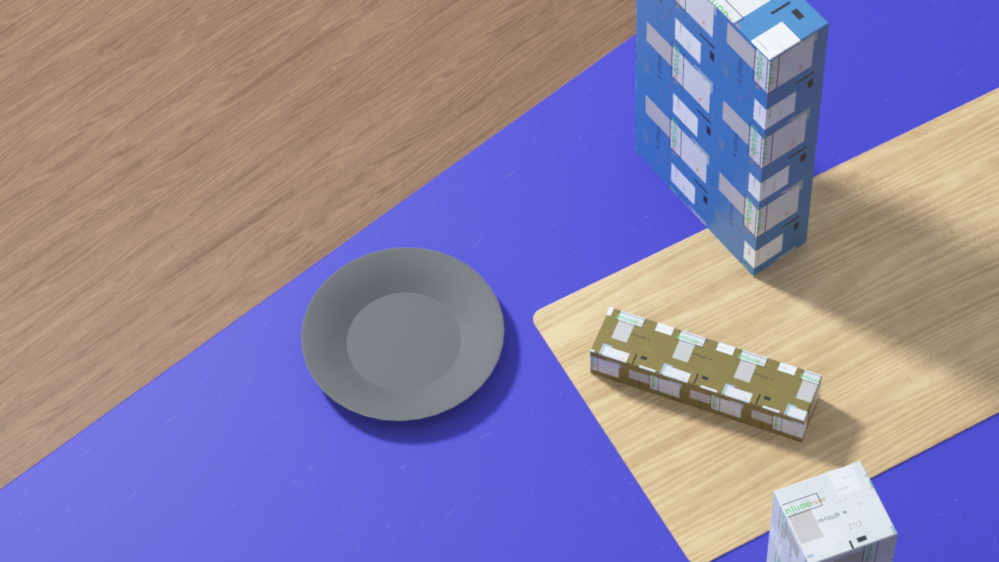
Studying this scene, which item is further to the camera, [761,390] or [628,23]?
[628,23]

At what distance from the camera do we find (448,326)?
233.7 centimetres

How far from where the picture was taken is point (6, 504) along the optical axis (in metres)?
2.263

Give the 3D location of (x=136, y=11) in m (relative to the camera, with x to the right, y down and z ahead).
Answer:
(-0.490, -0.365, 3.594)

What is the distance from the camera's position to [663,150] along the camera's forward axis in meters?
2.374

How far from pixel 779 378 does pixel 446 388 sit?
286 mm

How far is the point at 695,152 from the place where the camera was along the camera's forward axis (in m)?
2.315

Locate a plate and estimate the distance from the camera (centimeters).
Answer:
(402, 334), 233.4 centimeters

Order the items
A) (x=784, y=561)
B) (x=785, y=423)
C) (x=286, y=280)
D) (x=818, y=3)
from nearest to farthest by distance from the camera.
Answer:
(x=784, y=561) → (x=785, y=423) → (x=818, y=3) → (x=286, y=280)

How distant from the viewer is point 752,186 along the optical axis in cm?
224.9

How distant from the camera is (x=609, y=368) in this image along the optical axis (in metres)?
2.288

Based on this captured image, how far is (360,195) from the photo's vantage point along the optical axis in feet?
11.212

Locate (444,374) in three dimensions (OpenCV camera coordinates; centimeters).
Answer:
(-4.8, 8.1, 231.1)

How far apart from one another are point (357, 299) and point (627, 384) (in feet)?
0.828

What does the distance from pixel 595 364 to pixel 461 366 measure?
0.117 metres

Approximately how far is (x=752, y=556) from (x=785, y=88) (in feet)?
1.284

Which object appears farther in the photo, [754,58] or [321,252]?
[321,252]

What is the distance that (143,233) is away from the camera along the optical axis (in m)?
3.398
